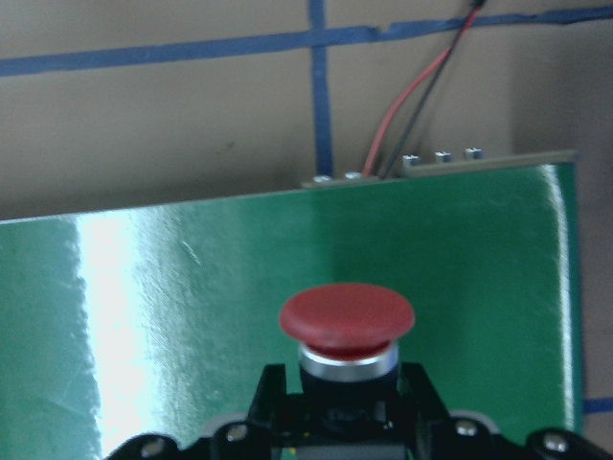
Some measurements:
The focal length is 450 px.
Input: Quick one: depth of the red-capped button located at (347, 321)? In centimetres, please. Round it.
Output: 15
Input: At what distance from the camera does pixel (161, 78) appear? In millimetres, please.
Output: 273
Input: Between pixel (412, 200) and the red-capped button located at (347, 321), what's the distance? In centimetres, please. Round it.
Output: 8
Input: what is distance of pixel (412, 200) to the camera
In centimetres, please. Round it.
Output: 21
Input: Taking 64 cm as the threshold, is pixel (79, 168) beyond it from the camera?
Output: no
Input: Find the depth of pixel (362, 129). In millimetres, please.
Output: 276
